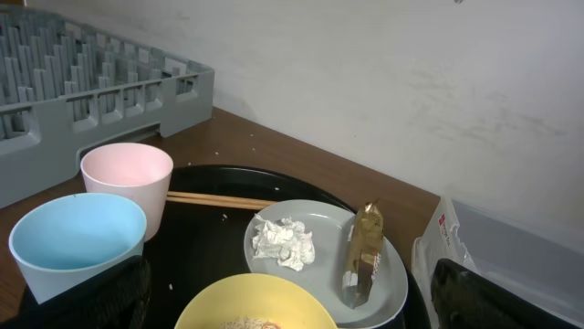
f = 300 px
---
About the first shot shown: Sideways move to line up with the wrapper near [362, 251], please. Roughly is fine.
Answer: Right: 77 mm.
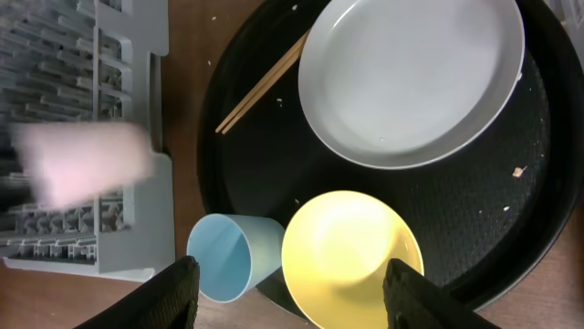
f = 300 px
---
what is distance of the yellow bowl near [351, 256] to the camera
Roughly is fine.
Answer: 283 mm.
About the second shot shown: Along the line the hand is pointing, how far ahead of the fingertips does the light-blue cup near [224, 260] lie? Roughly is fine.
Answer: 157 mm.
